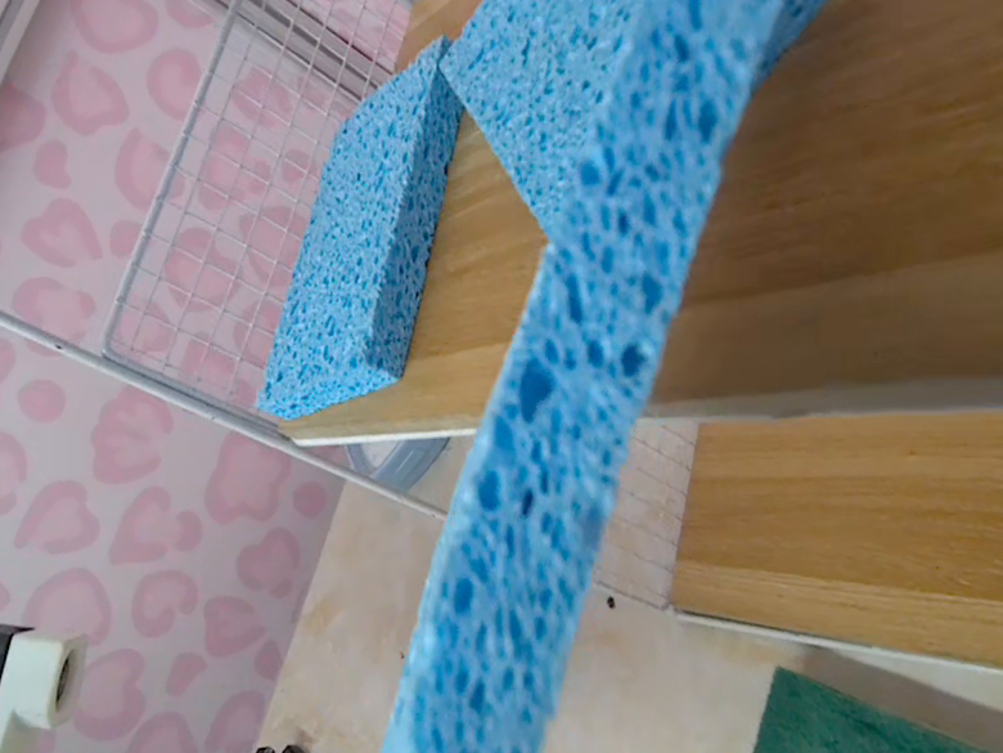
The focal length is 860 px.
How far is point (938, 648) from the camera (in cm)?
33.9
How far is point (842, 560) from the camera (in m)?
0.382
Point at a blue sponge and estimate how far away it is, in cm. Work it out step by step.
Pixel: (513, 557)
Edges: (512, 341), (649, 389)
Span in the image = √((649 − 512)² + (389 − 341)²) = 145 px
True span ≈ 1.6 cm
Depth = focal length × true span ÷ span in the image = 860 × 1.6 ÷ 145 = 9.5 cm
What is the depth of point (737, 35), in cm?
10.8
